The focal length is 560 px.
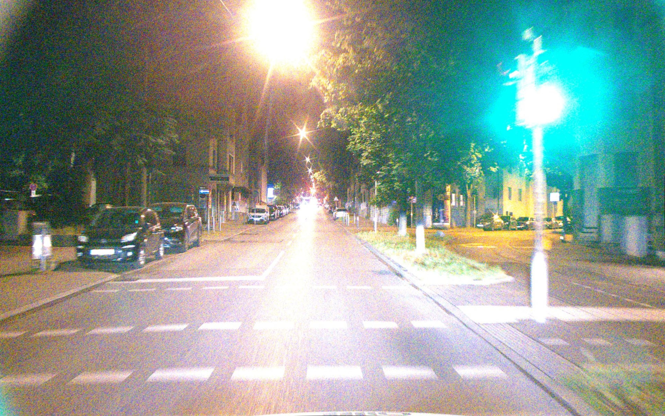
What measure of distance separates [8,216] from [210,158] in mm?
25320

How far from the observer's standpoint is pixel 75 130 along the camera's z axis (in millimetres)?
20515

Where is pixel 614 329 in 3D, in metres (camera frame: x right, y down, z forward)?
(3.40, 1.46, 6.85)

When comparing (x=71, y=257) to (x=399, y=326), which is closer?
(x=399, y=326)

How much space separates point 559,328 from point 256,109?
247 ft

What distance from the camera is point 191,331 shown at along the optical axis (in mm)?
6952

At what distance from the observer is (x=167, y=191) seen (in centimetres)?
4512

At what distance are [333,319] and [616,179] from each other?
19578mm

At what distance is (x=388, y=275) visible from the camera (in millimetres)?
12659

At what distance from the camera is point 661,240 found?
16.4 metres

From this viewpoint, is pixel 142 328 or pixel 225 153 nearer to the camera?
pixel 142 328

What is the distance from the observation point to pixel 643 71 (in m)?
22.9

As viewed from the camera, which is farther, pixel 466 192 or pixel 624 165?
pixel 466 192

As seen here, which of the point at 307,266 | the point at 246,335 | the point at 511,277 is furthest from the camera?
the point at 307,266

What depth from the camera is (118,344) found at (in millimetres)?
6471

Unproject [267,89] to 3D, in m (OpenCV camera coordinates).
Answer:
(-4.22, -6.63, 33.71)

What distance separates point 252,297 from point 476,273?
15.7ft

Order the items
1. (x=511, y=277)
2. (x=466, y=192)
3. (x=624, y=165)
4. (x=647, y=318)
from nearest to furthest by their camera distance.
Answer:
1. (x=647, y=318)
2. (x=511, y=277)
3. (x=624, y=165)
4. (x=466, y=192)

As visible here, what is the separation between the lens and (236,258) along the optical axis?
16994mm

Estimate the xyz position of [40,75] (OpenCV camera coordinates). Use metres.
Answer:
(-11.10, -4.58, 20.85)

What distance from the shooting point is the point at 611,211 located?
914 inches

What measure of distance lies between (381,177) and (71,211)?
13851mm

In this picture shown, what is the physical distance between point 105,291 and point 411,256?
873cm
